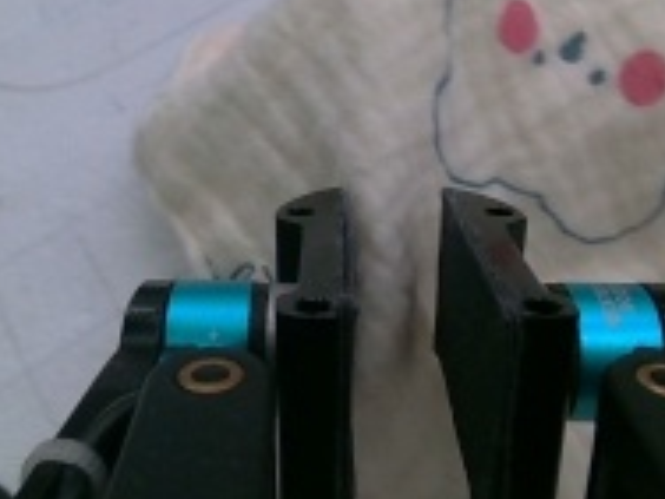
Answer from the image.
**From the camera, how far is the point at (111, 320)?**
144 millimetres

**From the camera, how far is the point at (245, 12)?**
178 millimetres

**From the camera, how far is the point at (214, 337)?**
82 millimetres

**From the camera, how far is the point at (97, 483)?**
65 millimetres

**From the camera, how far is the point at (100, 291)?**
147 millimetres

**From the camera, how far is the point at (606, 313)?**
81 millimetres

